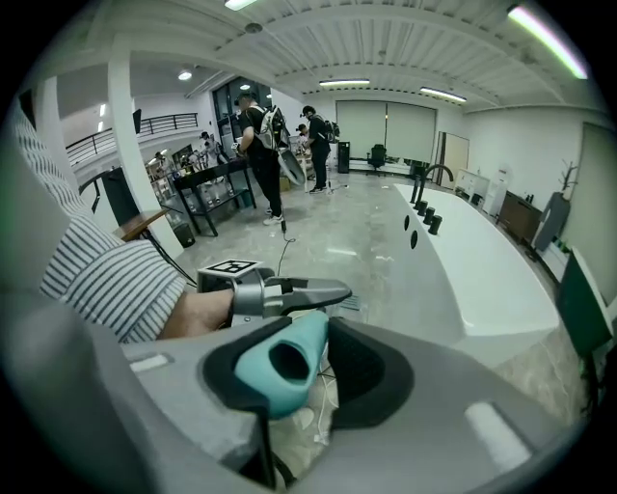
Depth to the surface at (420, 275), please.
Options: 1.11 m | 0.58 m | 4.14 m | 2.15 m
0.58 m
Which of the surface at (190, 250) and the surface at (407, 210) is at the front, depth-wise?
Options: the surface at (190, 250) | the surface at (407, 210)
the surface at (407, 210)
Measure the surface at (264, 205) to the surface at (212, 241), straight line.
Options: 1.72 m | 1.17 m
1.17 m
